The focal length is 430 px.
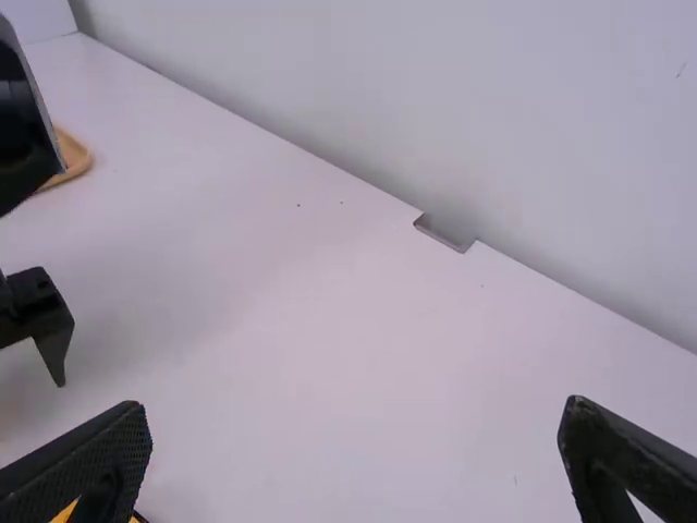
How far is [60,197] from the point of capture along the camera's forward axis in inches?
17.41

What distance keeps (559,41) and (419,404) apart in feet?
0.998

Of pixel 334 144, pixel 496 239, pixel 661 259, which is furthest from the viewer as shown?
pixel 334 144

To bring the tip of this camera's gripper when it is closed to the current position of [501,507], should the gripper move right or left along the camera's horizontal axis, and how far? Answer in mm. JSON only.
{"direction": "right", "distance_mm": 98}

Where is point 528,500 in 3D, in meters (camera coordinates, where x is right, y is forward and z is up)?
(0.118, 0.279, -0.155)

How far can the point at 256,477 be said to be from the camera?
27.4 centimetres

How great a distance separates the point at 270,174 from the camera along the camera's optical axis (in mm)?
504

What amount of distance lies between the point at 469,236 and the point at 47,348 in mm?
406

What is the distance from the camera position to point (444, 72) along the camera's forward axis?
0.407 metres

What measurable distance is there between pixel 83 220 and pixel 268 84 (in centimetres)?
28.6

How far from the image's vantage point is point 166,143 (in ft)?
1.738

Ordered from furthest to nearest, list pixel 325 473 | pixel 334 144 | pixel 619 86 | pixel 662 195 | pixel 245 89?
pixel 245 89 > pixel 334 144 > pixel 662 195 > pixel 619 86 > pixel 325 473

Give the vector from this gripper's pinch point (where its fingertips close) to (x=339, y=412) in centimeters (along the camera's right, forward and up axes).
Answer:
(-0.8, 21.5, -7.1)

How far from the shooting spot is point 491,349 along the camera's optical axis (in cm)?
36.2

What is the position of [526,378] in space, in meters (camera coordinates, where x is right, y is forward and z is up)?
(0.143, 0.344, -0.091)

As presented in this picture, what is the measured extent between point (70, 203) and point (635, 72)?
52.3cm

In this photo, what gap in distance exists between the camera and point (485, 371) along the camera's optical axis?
0.346m

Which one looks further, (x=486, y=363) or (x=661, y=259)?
(x=661, y=259)

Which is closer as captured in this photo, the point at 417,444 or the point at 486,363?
the point at 417,444

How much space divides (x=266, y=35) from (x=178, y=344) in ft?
1.282

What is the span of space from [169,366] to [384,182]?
32.6 centimetres

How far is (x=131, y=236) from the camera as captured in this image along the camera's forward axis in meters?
0.412

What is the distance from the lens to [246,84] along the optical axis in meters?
0.586

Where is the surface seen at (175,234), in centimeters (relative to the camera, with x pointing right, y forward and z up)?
(-17.2, 42.1, 3.1)

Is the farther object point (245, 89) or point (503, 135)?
point (245, 89)

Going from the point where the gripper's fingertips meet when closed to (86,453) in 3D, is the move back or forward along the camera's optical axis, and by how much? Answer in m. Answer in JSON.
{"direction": "back", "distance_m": 0.021}

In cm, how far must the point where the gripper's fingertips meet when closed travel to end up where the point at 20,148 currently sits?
18.5
